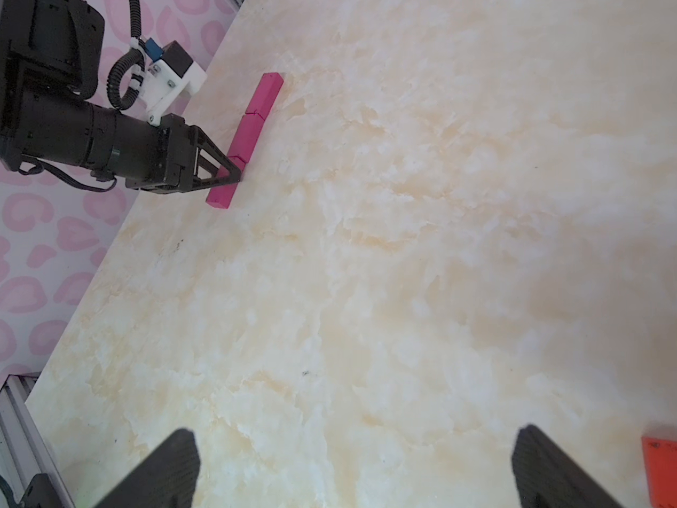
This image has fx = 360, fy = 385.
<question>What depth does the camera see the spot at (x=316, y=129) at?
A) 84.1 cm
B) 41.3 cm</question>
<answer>B</answer>
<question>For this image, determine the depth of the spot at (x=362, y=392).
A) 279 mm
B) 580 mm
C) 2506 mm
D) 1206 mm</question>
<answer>A</answer>
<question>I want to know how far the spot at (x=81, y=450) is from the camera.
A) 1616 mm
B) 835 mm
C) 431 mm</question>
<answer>C</answer>
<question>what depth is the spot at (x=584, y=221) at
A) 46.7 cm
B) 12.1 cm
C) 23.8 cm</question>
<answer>C</answer>
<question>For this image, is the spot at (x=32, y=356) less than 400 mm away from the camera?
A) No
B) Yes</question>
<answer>A</answer>
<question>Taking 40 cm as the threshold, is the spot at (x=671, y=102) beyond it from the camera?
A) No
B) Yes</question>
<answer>A</answer>
